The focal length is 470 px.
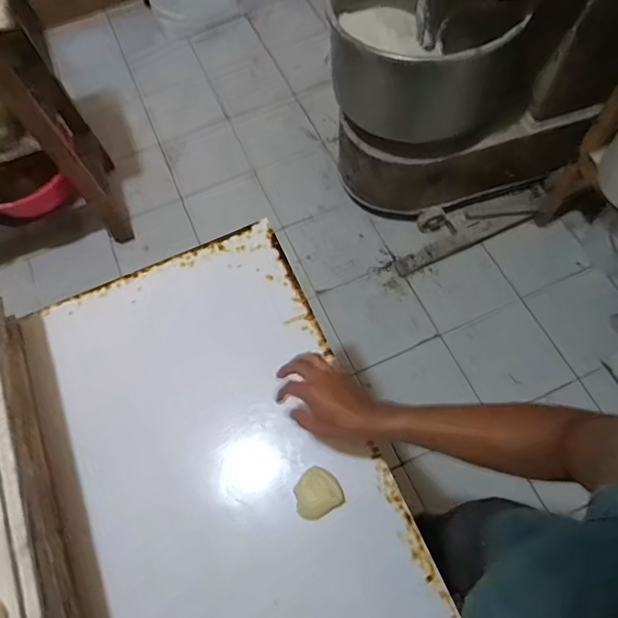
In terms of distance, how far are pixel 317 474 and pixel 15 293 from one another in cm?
143.7

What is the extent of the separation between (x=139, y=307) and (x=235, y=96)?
155.8 centimetres

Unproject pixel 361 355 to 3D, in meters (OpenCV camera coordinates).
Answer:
(0.168, 0.148, 1.525)

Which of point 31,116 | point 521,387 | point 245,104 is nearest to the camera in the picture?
point 31,116

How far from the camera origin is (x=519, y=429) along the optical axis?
445 mm

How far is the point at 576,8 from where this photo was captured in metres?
1.07

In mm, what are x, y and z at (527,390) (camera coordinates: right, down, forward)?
(679, 253, 1471)

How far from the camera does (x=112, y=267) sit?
1.69 metres

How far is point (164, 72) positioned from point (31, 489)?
6.546 ft

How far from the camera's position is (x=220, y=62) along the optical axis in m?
2.06

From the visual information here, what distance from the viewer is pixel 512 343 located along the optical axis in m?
1.51

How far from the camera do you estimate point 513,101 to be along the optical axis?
1.28 metres

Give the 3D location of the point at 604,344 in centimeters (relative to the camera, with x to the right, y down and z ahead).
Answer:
(88.7, 10.7, 142.2)

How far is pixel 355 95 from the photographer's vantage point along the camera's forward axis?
132.5cm

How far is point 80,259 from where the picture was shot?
65.32 inches

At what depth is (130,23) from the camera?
2.11m

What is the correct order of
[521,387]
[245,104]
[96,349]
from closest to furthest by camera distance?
[96,349] → [521,387] → [245,104]

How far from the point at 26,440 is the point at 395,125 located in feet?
3.79

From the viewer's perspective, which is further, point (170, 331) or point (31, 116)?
point (31, 116)

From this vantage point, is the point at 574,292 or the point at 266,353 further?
the point at 574,292

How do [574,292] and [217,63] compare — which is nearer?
[574,292]

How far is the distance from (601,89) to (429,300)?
73.1 centimetres

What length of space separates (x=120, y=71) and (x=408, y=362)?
1.80 m
